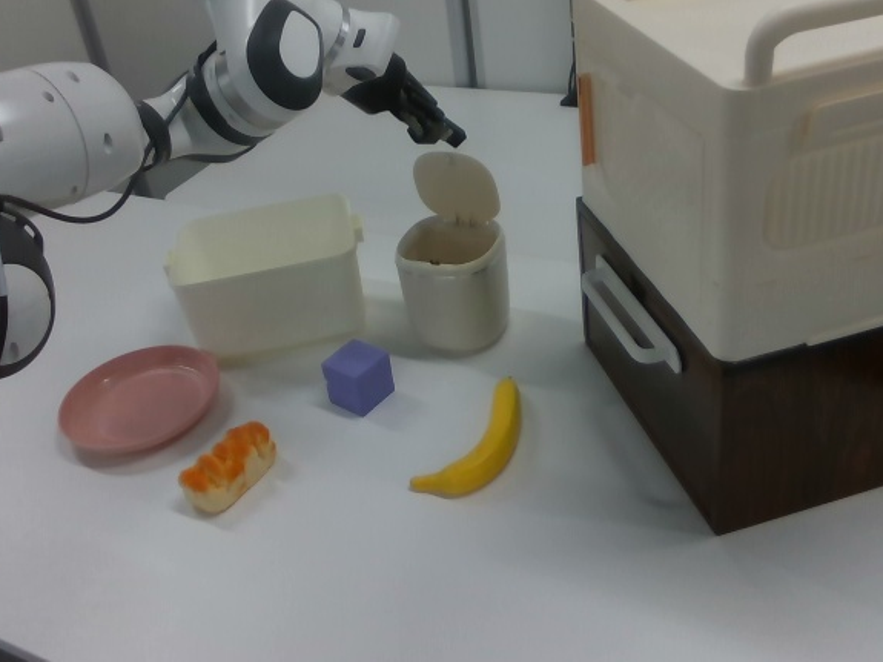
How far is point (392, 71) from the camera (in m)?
1.027
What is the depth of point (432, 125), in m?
1.056
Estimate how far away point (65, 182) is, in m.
0.700
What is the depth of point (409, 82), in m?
1.081
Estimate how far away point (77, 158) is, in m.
0.701
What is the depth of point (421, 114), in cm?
107.3
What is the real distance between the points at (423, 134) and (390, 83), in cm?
6.7
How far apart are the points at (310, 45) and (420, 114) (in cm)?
19.2
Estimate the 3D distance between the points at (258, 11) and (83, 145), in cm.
26.9
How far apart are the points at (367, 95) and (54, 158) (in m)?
0.415
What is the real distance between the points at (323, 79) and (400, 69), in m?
0.092
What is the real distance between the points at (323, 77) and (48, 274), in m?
0.430
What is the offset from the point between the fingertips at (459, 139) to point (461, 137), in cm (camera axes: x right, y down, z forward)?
0.2, 0.1, -1.8
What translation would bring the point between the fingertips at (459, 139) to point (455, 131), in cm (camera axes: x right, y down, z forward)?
-0.6, -0.6, -1.9
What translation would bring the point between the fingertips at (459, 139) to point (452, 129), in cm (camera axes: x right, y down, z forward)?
-1.0, -0.7, -2.4
